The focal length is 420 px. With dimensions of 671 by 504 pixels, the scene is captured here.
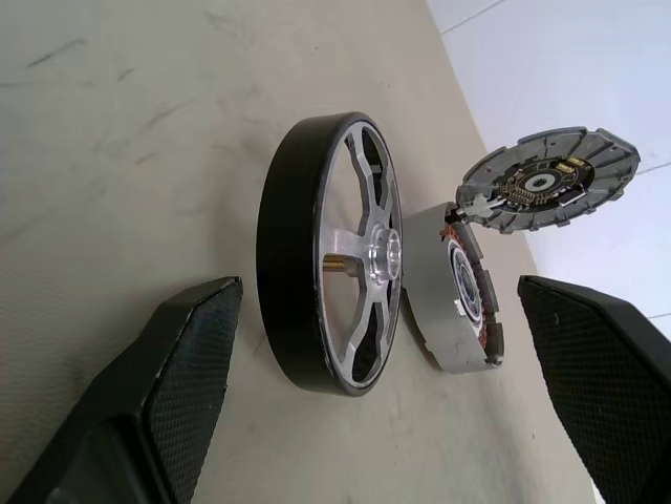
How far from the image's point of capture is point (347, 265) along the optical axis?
122 mm

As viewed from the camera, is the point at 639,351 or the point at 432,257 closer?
the point at 639,351

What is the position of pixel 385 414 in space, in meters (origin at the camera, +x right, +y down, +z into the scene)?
(0.019, 0.063, 0.164)

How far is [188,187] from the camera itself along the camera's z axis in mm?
108

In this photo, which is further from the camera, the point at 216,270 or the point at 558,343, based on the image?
the point at 216,270

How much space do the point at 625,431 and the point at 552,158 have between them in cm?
17.9

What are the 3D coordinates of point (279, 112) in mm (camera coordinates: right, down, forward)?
(-22, -54, 158)

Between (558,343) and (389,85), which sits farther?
(389,85)

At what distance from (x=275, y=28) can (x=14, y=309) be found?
15.3 centimetres

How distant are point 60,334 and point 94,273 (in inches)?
0.53

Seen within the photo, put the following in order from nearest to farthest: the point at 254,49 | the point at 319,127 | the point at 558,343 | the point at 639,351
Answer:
1. the point at 639,351
2. the point at 558,343
3. the point at 319,127
4. the point at 254,49

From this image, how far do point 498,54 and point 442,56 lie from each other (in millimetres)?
100

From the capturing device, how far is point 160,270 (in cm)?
9.4

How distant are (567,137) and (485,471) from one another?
198mm

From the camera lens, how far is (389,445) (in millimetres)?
159

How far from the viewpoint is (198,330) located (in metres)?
0.076

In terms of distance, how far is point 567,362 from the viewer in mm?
81

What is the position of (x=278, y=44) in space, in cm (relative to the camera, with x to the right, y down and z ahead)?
(-2.5, -8.9, 17.4)

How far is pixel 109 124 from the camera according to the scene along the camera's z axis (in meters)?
0.094

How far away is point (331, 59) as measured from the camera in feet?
0.728

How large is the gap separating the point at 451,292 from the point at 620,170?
117 mm

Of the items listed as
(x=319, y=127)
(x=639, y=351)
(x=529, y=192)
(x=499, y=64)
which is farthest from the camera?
(x=499, y=64)

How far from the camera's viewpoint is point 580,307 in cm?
7.7
